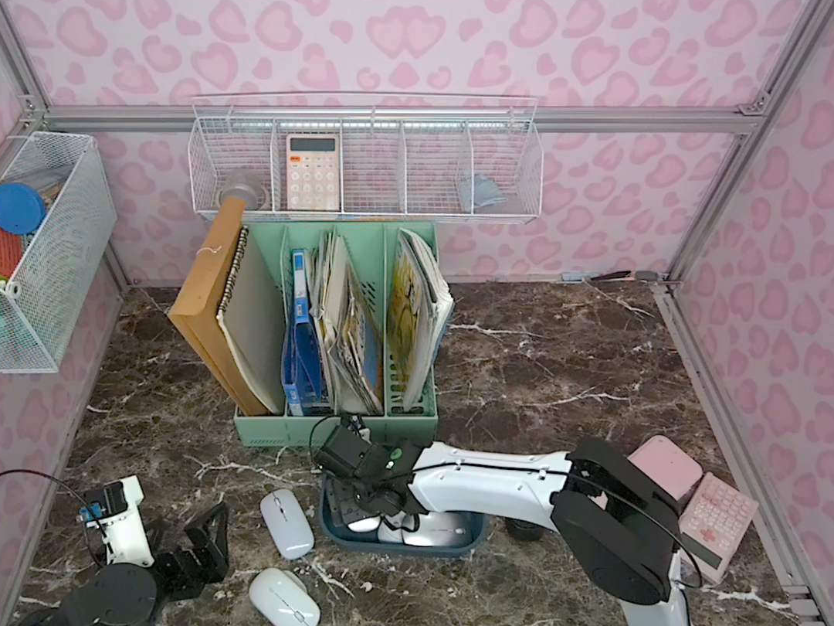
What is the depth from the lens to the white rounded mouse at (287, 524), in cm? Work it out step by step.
Actual size ≈ 12.1 cm
Opposite edges: (269, 488), (305, 559)
Apparent size = √((305 − 269)² + (559 − 488)²) = 80 px
Focal length ≈ 580 px
Distance from the camera = focal length × actual size ÷ apparent size = 580 × 12.1 ÷ 80 = 87.7 cm
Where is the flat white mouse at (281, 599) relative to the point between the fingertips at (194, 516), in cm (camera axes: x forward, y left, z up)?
10.8, -8.7, -14.9
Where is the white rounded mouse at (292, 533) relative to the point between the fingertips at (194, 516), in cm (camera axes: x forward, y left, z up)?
18.8, -9.1, -8.7
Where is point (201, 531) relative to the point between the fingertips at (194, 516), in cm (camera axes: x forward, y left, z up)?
-9.6, -3.6, 1.6
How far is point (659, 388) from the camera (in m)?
1.059
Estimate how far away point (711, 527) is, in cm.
87.3
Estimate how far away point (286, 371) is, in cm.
88.5
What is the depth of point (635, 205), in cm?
113.2
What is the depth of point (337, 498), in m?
0.820
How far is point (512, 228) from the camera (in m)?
1.178
